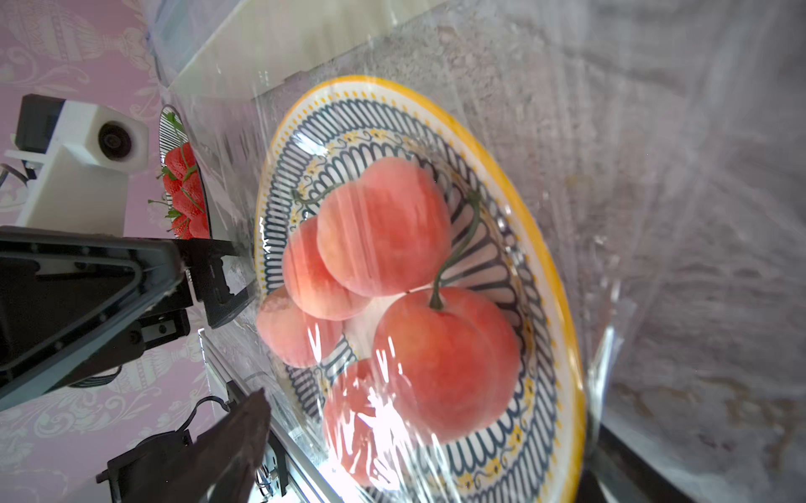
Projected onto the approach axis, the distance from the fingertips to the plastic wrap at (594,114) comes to 33 mm.
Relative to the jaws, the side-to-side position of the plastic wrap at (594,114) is 58 mm right.
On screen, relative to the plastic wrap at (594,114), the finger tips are lower.
